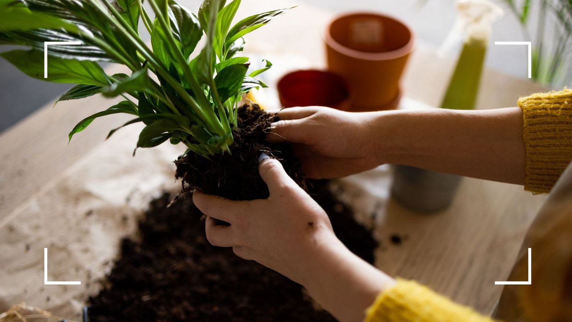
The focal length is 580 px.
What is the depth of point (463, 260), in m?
0.821
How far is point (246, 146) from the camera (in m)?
0.653
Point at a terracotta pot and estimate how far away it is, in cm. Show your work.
Position in the image: (370, 57)
Opposite edges: (356, 14), (386, 109)
Apparent size = √((386 − 356)² + (109 − 14)²) = 100 px
True size ≈ 16.1 cm
Depth = focal length × true size ÷ apparent size = 580 × 16.1 ÷ 100 = 93.4 cm
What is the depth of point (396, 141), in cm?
70.3
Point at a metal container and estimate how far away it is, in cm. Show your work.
Position in the image: (424, 189)
Opposite edges: (393, 184), (456, 193)
Apparent size = √((456 − 393)² + (193 − 184)²) = 64 px
True size ≈ 9.3 cm
Depth = focal length × true size ÷ apparent size = 580 × 9.3 ÷ 64 = 84.3 cm
